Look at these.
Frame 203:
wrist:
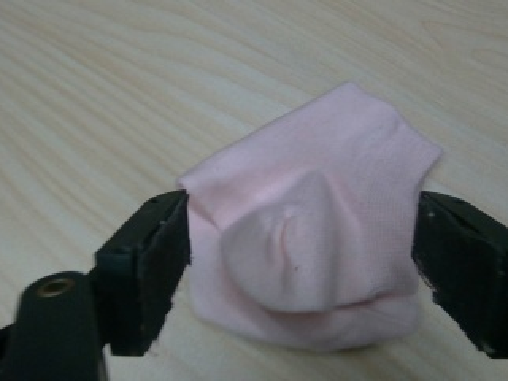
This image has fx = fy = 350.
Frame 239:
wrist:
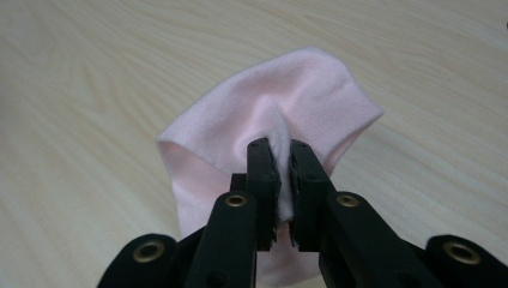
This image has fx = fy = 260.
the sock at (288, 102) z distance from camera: 0.105 metres.
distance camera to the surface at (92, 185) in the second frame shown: 0.204 metres.
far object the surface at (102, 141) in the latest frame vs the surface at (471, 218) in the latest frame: The surface at (102, 141) in the latest frame.
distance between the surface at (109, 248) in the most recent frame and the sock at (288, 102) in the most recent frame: 0.165 metres.
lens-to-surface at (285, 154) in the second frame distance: 0.094 metres.
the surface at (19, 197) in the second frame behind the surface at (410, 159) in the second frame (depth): 0.028 metres.
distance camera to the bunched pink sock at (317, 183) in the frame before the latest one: 0.121 metres.
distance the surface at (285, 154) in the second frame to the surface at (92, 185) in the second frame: 0.179 metres.
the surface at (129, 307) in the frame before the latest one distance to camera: 0.067 metres.
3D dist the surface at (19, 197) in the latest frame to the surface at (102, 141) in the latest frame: 0.076 metres.
